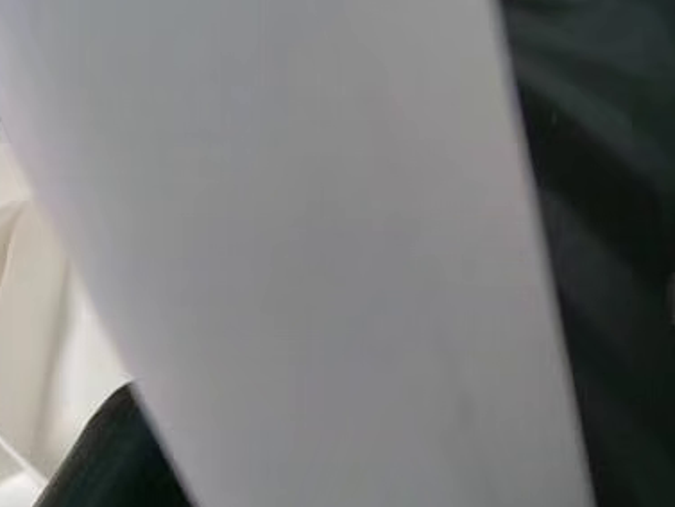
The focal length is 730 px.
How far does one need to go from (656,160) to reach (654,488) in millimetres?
162

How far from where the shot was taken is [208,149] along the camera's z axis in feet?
0.183

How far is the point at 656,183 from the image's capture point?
260mm

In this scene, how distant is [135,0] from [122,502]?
0.141 feet

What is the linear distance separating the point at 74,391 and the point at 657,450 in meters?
0.185

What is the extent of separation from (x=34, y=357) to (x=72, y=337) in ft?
0.048

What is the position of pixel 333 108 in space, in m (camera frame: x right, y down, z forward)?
(0.000, -0.011, 0.056)

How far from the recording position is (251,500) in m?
0.066

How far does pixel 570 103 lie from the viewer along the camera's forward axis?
0.334m

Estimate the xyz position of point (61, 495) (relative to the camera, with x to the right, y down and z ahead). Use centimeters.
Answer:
(-2.5, 2.2, 6.8)

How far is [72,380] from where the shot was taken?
0.832 ft

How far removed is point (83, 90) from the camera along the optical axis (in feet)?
0.181

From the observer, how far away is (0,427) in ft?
0.775

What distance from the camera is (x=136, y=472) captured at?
6.9 cm

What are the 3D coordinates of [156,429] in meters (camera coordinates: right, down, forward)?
(-0.017, 0.017, 0.070)

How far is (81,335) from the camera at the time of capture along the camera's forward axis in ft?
0.892
